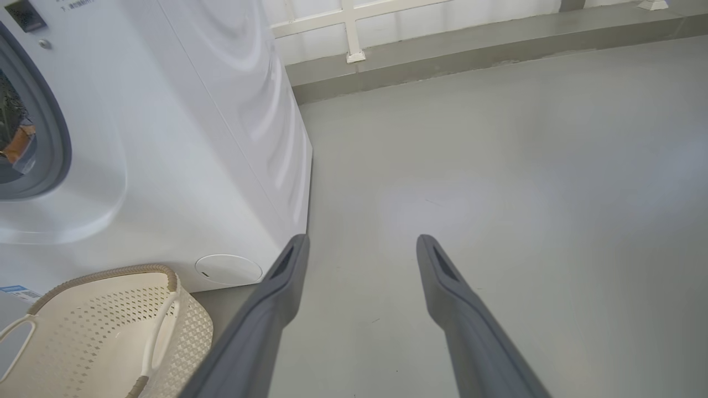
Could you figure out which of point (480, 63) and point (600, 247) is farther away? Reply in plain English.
Point (480, 63), it's more distant.
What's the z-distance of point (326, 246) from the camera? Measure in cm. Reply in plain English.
The camera is 49.8 cm from point (326, 246).
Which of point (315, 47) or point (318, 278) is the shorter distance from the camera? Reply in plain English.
Point (318, 278) is nearer the lens.
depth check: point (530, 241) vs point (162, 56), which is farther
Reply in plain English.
Point (530, 241) sits farther back.
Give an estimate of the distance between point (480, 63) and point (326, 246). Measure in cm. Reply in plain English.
The distance is about 77.0 cm.
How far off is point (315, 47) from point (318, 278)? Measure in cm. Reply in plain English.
That's roughly 79.8 cm.
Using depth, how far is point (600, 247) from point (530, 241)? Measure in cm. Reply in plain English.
9.2 cm or so.
